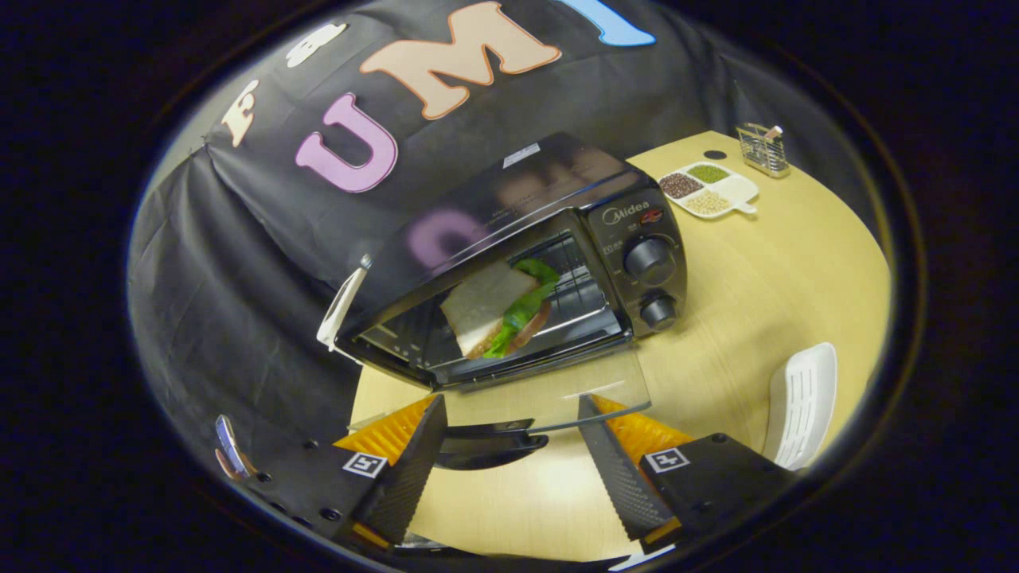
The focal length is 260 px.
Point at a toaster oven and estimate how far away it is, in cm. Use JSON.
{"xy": [564, 208], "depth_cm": 13.6}
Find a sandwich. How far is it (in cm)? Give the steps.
Position in the image: (497, 309)
Edge pixels: (454, 332), (558, 280)
Size in the image = √((558 − 454)² + (332 − 280)²) = 116 px
Real size ≈ 11.8 cm
Distance from the camera = focal length × real size / size in the image = 260 × 11.8 / 116 = 26.4 cm
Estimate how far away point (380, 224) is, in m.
0.659
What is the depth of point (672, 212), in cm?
13.1
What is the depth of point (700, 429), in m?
0.162
